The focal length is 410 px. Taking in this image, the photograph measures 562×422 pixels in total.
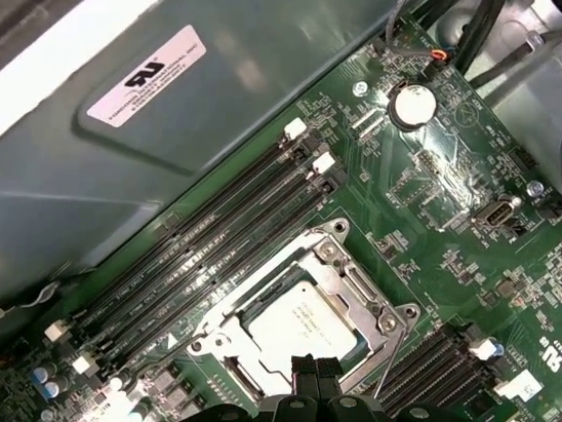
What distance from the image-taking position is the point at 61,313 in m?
0.208

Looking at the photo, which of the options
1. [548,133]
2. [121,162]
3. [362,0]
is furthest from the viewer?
[548,133]

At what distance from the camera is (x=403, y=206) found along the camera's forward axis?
0.202m

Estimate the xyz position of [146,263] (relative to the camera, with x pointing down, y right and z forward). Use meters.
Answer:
(0.026, -0.067, 0.204)

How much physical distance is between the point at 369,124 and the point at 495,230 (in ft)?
0.272

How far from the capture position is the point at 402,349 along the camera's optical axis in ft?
0.663

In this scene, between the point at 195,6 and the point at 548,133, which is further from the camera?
the point at 548,133

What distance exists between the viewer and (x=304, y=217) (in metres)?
0.203

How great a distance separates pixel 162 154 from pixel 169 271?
7.9 cm

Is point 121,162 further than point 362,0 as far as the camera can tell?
No

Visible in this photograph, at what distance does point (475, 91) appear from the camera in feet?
0.660

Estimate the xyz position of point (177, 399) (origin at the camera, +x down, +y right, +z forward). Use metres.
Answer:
(0.093, -0.051, 0.200)

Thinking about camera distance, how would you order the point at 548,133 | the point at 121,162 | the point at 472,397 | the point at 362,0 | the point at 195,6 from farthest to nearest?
the point at 548,133, the point at 472,397, the point at 362,0, the point at 121,162, the point at 195,6

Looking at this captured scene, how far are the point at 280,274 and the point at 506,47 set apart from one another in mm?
173

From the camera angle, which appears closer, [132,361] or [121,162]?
[121,162]

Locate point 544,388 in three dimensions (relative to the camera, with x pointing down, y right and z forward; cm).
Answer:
(9.0, 13.4, 19.9)

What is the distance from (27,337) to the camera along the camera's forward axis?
0.209m

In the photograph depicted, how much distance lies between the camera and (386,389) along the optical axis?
19.8 cm

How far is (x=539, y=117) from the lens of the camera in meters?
0.214

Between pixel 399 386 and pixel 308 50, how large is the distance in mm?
163

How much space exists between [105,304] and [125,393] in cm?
4.7

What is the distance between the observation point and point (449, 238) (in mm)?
201

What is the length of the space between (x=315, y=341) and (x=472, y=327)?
7.3 cm
